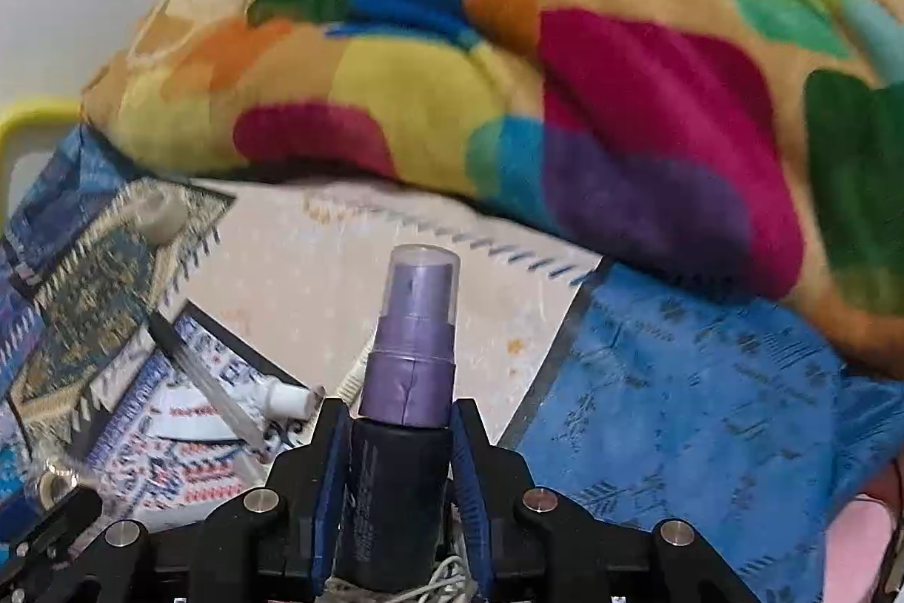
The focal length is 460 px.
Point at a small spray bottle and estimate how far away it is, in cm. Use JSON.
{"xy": [391, 529], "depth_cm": 9.7}
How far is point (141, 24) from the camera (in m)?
0.484
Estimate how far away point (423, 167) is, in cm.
26.7
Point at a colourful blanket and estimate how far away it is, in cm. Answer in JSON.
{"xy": [716, 110], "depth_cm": 16.8}
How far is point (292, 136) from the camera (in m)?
0.298
